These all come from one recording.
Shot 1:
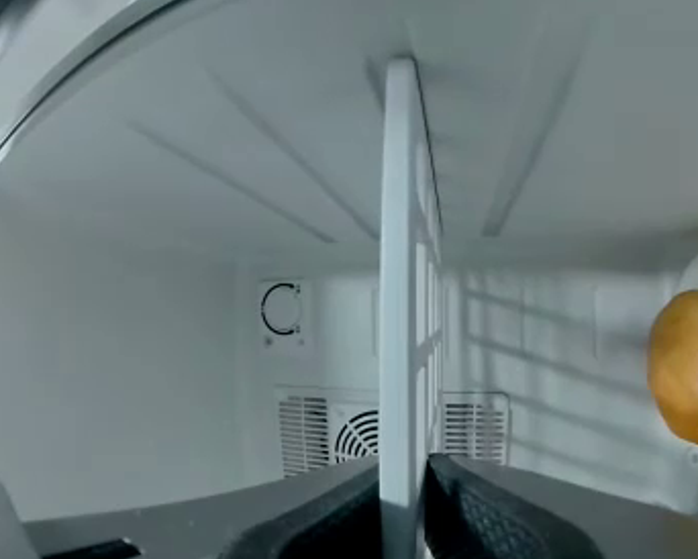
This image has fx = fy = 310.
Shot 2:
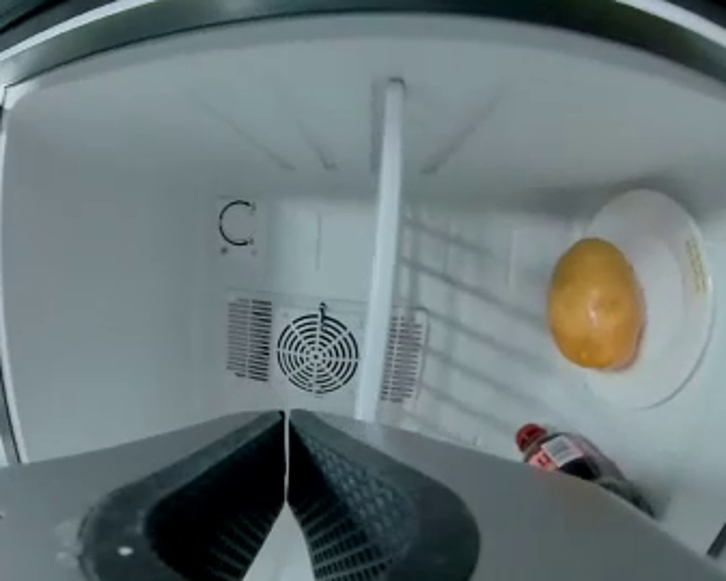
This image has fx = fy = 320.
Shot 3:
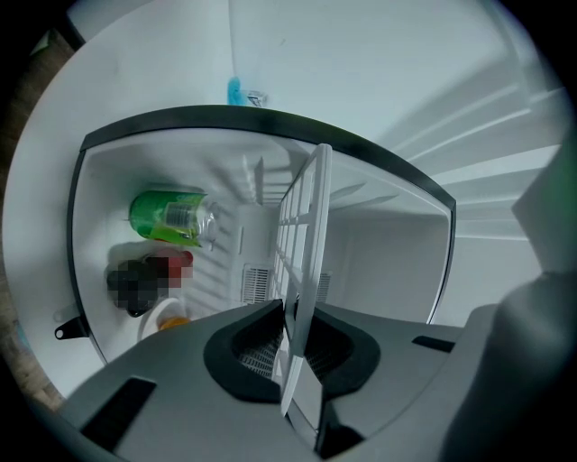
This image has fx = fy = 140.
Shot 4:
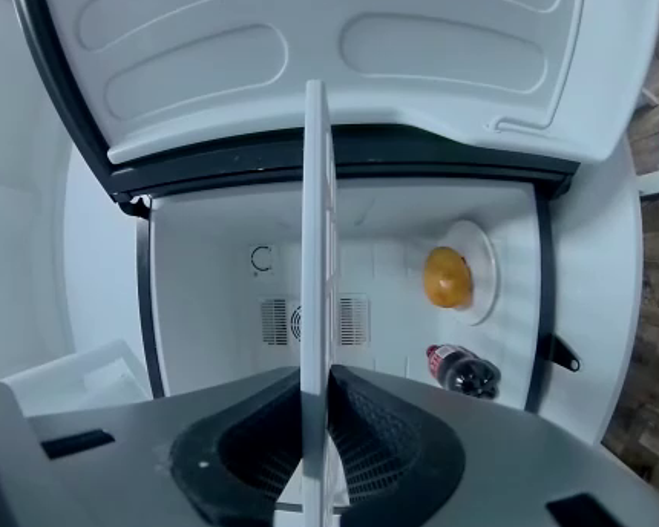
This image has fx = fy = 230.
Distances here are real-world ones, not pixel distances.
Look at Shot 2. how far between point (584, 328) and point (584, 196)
13.4 cm
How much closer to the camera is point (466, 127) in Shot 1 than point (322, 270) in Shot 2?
20.0 cm
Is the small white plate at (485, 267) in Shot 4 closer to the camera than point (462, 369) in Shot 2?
Yes
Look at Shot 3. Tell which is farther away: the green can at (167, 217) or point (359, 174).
The green can at (167, 217)
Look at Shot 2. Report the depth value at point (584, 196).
26.6 cm
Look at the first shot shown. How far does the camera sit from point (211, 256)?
25.6 cm
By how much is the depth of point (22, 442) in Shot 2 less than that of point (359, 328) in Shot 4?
28.6 cm
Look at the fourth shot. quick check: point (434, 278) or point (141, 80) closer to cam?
Point (141, 80)
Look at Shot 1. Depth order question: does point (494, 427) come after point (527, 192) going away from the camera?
Yes
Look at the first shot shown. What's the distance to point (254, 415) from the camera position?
27.2 cm
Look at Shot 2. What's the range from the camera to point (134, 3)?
5.6 cm
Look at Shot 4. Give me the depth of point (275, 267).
41.0 cm
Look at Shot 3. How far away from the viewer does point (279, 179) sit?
12.8 cm
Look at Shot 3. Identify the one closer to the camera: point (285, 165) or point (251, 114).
Point (251, 114)
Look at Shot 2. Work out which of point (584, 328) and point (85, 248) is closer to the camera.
Point (85, 248)
